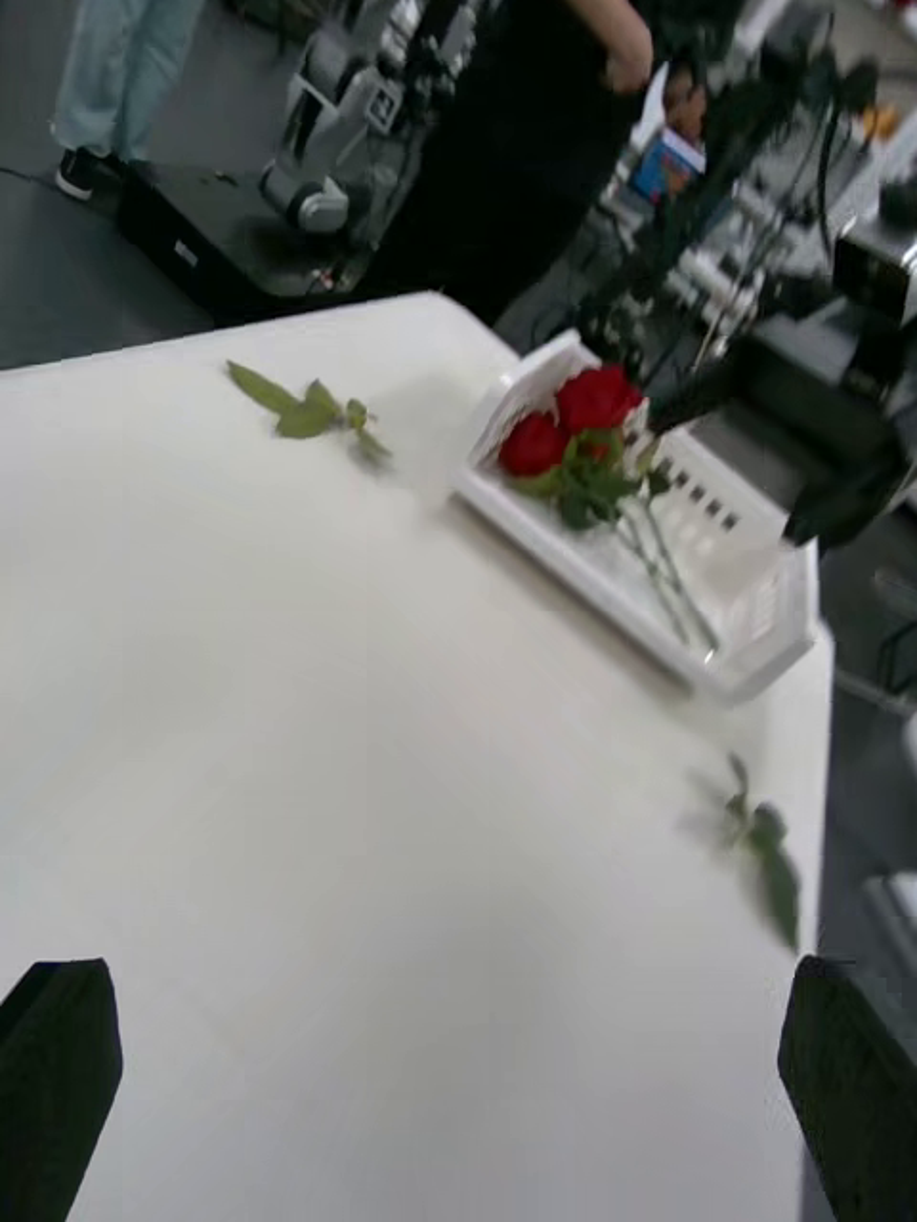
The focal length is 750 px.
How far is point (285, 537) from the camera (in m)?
0.561
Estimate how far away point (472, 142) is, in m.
1.574
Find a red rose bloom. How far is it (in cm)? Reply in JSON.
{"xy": [535, 443], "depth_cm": 76.2}
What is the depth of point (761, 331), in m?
0.396
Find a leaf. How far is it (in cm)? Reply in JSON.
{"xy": [266, 392], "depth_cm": 66.4}
